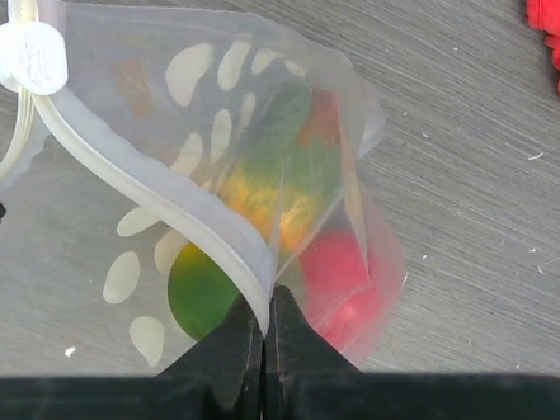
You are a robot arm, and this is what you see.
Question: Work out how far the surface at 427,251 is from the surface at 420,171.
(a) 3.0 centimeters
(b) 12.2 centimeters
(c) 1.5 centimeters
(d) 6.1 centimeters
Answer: (d)

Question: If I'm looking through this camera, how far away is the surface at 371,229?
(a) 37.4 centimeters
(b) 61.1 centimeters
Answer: (a)

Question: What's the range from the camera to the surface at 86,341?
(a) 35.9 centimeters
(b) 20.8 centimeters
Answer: (a)

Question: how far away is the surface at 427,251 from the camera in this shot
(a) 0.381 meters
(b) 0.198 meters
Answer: (a)

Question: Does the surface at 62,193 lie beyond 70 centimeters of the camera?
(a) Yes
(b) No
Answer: (b)

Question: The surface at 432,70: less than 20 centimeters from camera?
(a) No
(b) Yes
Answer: (a)

